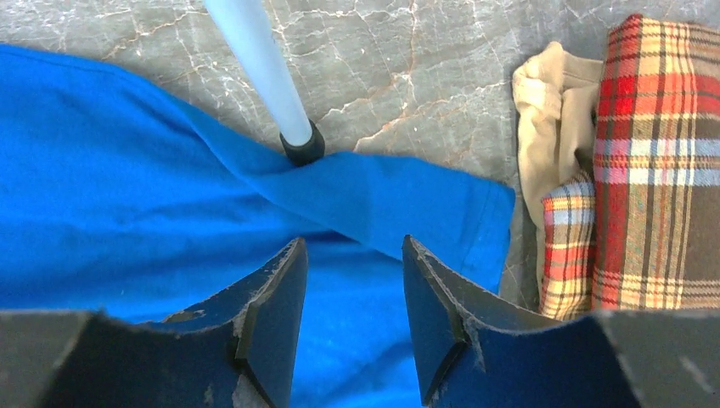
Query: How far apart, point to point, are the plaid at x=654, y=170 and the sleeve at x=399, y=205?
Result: 11.9 centimeters
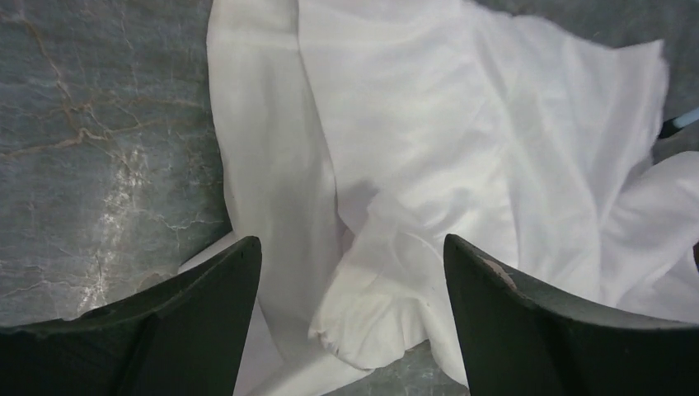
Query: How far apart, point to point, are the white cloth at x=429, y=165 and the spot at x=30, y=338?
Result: 29.1 centimeters
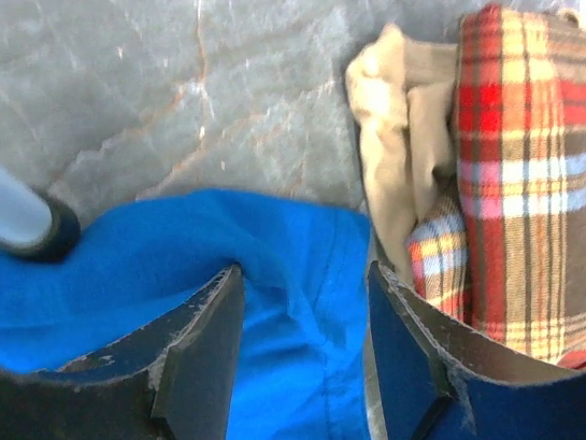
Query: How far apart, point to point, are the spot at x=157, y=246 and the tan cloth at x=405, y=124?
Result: 12.0 centimeters
